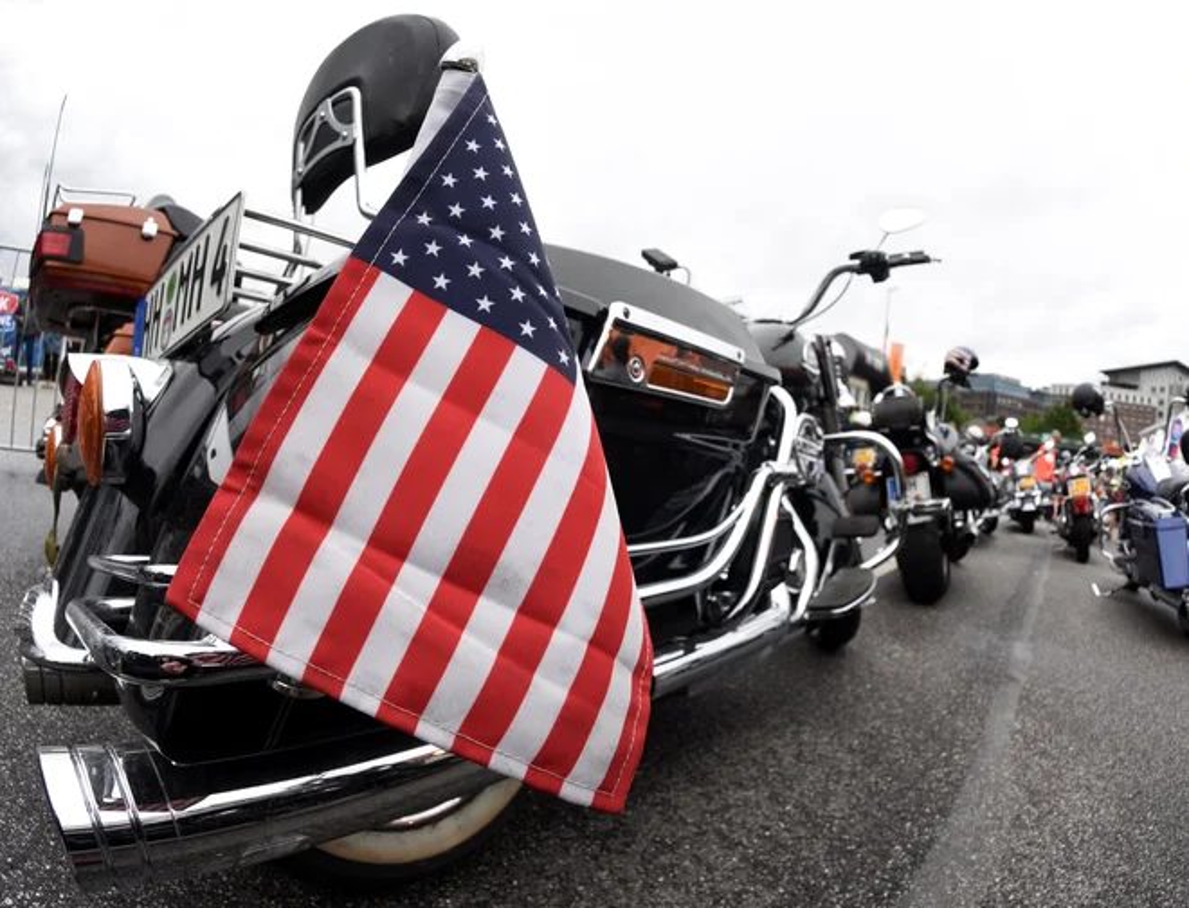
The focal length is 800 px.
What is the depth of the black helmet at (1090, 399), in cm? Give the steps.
Edge pixels: (1070, 399), (1105, 399)
True span ≈ 28.1 cm
Apparent span = 1105 - 1070 = 35 px
Distance from the camera = focal length · true span / apparent span = 800 · 28.1 / 35 = 642.3 cm
